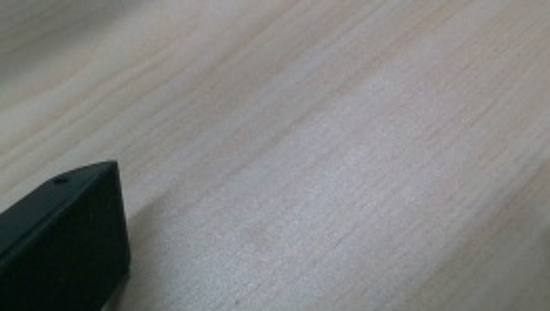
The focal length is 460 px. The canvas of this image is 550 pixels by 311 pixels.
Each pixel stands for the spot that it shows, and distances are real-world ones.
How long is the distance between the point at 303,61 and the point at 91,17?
76mm

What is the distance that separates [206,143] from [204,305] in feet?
0.150

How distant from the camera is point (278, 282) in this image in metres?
0.123

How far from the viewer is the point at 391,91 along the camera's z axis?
0.146m

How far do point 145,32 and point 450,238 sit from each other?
0.383 feet

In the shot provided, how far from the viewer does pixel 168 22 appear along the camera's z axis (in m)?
0.156

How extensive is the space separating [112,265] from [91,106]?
68 millimetres

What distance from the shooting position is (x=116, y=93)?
14.5cm

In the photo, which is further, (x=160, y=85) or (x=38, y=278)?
(x=160, y=85)

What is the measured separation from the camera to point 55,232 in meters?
0.074

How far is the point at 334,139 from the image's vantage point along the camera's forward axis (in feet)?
0.459

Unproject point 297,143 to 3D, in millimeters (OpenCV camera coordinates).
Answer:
(7, -4, 141)

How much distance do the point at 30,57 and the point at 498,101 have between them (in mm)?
153

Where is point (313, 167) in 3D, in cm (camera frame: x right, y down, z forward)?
(1.2, 0.3, 13.7)

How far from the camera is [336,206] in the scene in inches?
5.15

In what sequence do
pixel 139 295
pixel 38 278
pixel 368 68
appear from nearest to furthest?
pixel 38 278 < pixel 139 295 < pixel 368 68

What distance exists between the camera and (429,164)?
0.134m

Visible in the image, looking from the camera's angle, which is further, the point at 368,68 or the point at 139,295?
the point at 368,68

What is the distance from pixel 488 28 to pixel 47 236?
147 millimetres

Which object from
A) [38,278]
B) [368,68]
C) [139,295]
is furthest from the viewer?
[368,68]

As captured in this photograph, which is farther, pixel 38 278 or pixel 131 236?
pixel 131 236

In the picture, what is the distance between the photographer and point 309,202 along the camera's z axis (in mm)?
132

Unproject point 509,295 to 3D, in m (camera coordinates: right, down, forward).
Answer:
(0.062, 0.037, 0.118)
